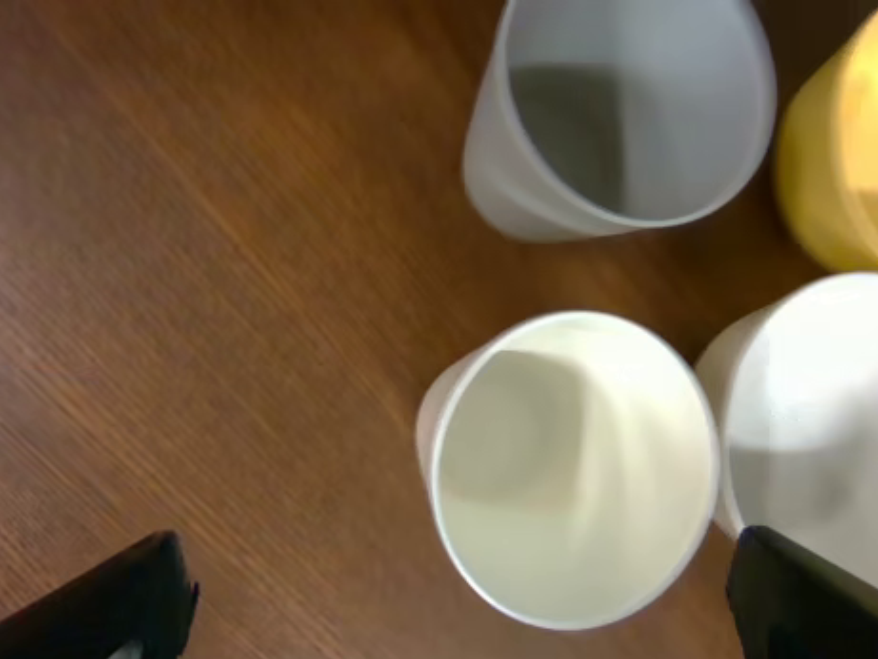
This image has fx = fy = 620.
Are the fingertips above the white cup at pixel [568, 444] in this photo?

No

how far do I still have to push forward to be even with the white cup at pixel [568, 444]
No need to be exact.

Approx. 0.11 meters

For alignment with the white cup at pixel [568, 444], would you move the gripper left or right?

Right

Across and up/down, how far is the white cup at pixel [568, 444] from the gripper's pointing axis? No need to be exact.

Right: 0.04 meters; down: 0.06 meters

